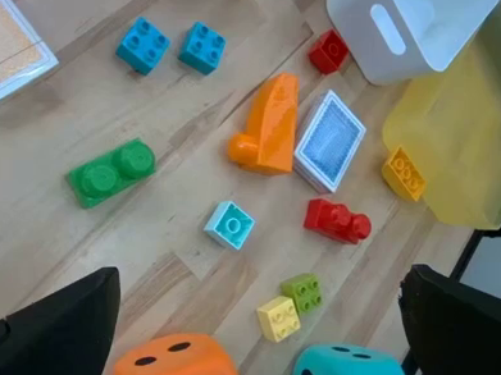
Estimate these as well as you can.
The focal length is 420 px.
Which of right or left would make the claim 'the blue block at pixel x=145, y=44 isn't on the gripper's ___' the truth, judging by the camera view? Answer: right
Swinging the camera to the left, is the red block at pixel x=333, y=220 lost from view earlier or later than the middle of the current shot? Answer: earlier
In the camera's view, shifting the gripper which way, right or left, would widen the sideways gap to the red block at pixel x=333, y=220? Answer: left
